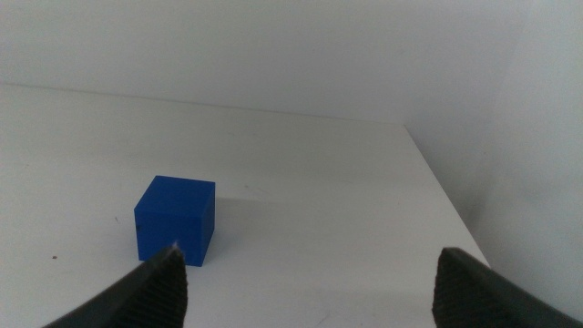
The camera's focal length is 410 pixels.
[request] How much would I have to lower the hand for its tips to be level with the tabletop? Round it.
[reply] Roughly 0.16 m
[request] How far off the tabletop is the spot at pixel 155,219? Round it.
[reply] Roughly 0.04 m
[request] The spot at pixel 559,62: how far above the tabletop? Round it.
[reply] Roughly 0.15 m
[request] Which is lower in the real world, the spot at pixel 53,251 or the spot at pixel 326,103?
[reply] The spot at pixel 53,251
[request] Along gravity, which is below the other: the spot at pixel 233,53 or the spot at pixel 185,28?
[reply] The spot at pixel 233,53
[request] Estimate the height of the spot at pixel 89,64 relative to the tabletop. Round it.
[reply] Roughly 0.04 m
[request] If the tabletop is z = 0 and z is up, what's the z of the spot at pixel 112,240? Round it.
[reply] Roughly 0.00 m
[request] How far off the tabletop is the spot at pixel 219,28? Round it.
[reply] Roughly 0.12 m
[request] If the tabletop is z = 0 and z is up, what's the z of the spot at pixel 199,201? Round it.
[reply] Roughly 0.05 m
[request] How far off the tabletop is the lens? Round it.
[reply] Roughly 0.24 m
